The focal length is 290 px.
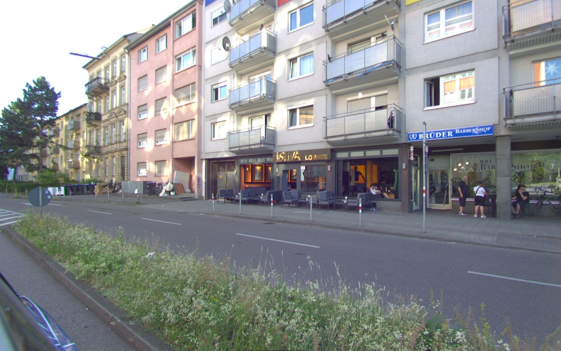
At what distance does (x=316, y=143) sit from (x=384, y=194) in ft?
14.3

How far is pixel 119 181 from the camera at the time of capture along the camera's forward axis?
32948 mm

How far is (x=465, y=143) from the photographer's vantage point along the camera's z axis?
522 inches

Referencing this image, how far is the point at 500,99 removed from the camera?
1084 cm

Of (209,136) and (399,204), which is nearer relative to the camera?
(399,204)

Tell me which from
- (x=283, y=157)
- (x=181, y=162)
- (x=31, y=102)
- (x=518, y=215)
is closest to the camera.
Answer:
(x=518, y=215)

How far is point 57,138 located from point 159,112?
110 feet

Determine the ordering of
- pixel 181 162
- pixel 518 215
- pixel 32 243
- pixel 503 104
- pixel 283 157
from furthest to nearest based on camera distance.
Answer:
pixel 181 162
pixel 283 157
pixel 518 215
pixel 503 104
pixel 32 243

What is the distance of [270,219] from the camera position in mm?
12289

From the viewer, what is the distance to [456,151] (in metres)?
14.0

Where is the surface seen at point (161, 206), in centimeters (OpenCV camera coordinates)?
(-761, 208, 1934)

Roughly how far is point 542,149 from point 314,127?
9.91m

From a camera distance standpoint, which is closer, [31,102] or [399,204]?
[399,204]

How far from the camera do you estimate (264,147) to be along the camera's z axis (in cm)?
1728

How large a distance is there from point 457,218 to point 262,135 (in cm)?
1212

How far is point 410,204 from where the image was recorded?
514 inches

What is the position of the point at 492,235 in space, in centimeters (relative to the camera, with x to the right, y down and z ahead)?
(607, 165, 819)

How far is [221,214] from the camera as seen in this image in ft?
46.5

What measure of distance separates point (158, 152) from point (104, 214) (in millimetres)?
13477

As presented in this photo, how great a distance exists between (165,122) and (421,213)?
73.8 ft

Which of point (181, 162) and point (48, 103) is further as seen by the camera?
point (48, 103)

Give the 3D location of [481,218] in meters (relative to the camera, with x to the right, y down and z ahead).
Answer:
(8.07, 1.67, 11.44)

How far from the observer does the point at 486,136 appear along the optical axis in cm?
1133
